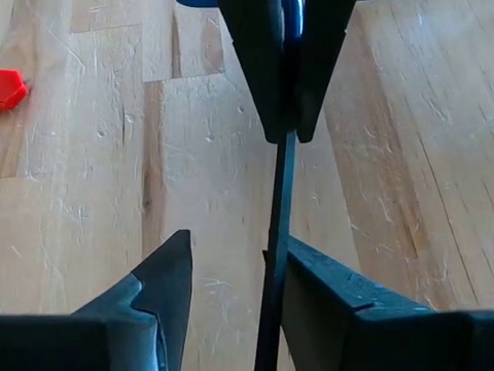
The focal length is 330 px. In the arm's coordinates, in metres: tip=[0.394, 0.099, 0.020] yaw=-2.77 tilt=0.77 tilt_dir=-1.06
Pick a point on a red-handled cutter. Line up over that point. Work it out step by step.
Red-handled cutter: pixel (1, 96)
Going straight down, the gripper lands at: (235, 259)
Gap right in the image ~ -0.117 m
Gap up in the image ~ 0.082 m
Image right, in the arm's axes = (cos(yaw), sin(yaw)) = (cos(-2.77), sin(-2.77)) = (-0.932, -0.363)
Image up, in the arm's axes = (-sin(yaw), cos(yaw)) = (0.363, -0.932)
Move = gap right * image right + gap up * image up = -0.117 * (-0.932, -0.363) + 0.082 * (0.363, -0.932) = (0.139, -0.034) m
Target = tip + move = (0.394, 0.099) + (0.139, -0.034) = (0.533, 0.065) m
Length of the move = sqrt(0.139**2 + (-0.034)**2) = 0.143 m
Already lined up (within 0.02 m)? 0.143 >= 0.02, so no
